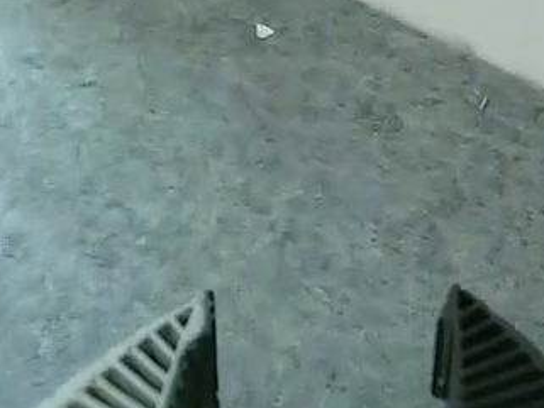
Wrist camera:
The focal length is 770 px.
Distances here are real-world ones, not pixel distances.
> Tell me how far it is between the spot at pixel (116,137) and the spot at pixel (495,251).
6.3 inches
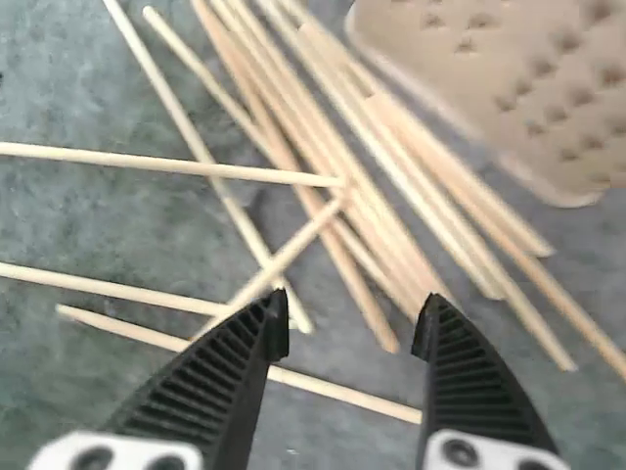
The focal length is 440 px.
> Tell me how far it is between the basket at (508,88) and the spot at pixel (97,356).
7.9 inches
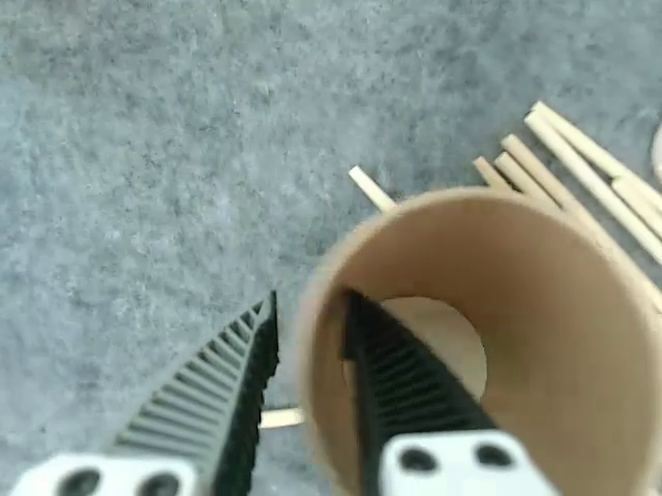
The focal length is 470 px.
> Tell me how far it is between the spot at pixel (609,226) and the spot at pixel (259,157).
5.9 inches
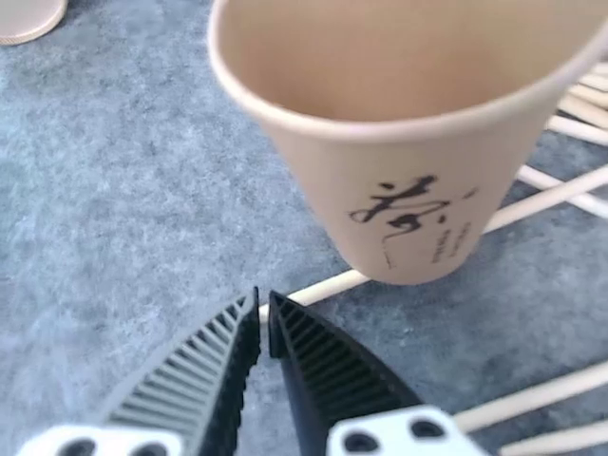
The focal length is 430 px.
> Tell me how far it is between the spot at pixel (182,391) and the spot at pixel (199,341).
0.6 inches
